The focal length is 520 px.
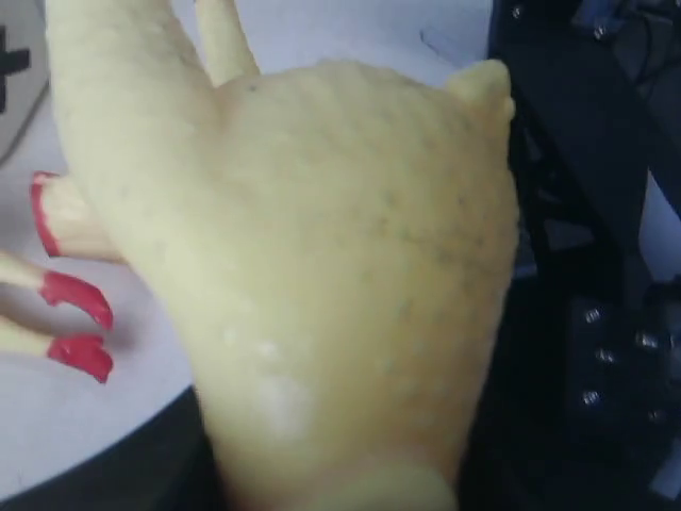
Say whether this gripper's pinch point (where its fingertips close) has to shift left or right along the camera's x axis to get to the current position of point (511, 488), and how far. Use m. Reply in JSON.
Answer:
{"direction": "right", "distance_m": 0.019}

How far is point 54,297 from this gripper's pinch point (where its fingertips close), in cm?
23.3

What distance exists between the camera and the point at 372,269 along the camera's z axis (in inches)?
2.61

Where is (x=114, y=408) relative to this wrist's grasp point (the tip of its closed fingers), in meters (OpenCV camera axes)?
(-0.140, 0.077, 0.206)

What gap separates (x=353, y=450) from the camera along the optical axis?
66mm

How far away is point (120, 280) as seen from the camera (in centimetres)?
35.8

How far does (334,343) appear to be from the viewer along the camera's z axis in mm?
65

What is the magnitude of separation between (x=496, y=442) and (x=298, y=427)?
30 millimetres

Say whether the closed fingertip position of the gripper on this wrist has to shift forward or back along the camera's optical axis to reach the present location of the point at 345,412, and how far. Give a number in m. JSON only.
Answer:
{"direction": "back", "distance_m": 0.054}

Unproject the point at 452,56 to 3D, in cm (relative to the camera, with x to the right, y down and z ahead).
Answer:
(9.8, -15.1, 45.5)

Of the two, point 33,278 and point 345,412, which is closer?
point 345,412

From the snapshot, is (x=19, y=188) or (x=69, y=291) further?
(x=19, y=188)

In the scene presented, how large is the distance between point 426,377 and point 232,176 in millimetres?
37

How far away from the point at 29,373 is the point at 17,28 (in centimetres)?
22.9

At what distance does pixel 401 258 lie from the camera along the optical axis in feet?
0.221

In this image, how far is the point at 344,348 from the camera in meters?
0.065

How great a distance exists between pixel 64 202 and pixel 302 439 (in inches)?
12.10

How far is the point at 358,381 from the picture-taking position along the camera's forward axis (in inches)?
2.57

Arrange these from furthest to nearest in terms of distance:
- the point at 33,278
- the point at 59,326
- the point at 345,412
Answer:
1. the point at 59,326
2. the point at 33,278
3. the point at 345,412

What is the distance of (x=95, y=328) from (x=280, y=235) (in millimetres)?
322

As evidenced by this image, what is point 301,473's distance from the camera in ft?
0.218

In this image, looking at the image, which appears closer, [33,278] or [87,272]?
[33,278]

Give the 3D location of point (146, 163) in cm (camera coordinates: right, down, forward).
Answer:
(-2.6, -0.9, 7.1)

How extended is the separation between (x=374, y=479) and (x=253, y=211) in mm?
37

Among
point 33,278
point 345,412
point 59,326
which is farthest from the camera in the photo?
point 59,326

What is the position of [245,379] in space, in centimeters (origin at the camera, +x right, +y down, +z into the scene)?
(-1.2, 1.9, 6.7)

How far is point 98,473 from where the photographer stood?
6.6cm
